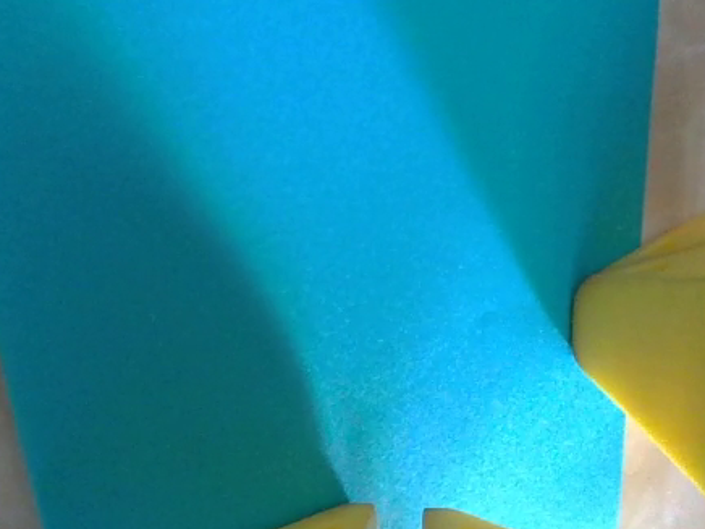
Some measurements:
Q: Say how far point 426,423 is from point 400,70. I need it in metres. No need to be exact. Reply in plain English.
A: The Euclidean distance from point 426,423 to point 400,70 measures 0.05 m.
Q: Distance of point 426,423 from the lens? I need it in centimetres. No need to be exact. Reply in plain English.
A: The range from the camera to point 426,423 is 9 cm.
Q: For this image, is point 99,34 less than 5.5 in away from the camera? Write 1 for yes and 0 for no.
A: 1
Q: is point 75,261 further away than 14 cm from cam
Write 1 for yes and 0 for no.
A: 0
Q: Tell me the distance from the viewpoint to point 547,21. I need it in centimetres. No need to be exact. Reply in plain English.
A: Point 547,21 appears at a camera distance of 9 cm.
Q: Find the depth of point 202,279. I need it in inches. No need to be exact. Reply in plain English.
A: Seen from the camera, point 202,279 lies at a depth of 3 in.
